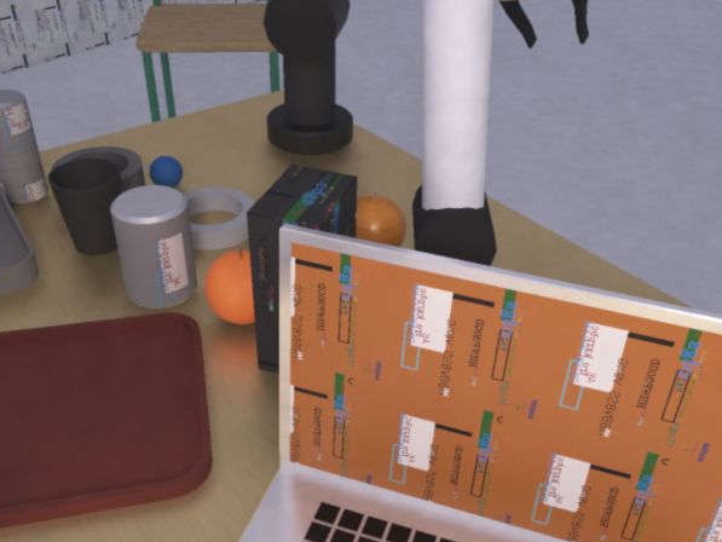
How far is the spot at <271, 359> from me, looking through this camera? Roughly 702mm.
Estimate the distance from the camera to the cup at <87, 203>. 818mm, roughly.
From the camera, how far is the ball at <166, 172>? Approximately 971mm.
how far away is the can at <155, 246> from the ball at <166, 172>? Looks like 257mm.
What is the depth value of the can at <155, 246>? The depth is 741mm.
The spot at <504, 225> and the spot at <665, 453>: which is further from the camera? The spot at <504, 225> sits farther back.
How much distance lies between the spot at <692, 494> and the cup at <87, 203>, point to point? About 650mm, straight-line.
